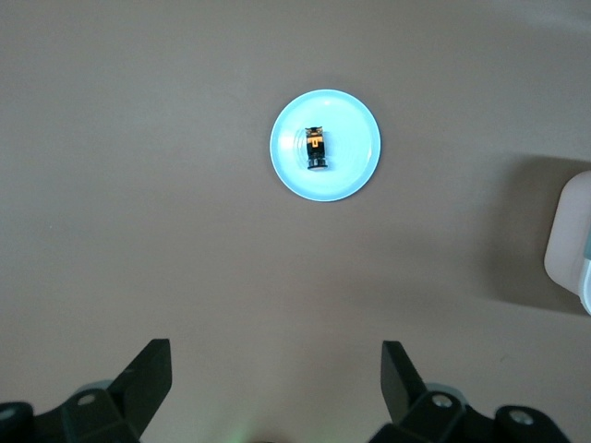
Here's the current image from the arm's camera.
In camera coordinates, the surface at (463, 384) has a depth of 655 millimeters.
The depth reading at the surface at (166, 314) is 686 millimeters.
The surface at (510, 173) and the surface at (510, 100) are 119 millimeters apart.
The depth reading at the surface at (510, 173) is 599 millimeters.
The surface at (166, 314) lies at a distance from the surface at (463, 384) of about 571 millimeters.
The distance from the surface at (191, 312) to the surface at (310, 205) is 306 millimeters.
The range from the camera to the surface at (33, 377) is 729 millimeters.
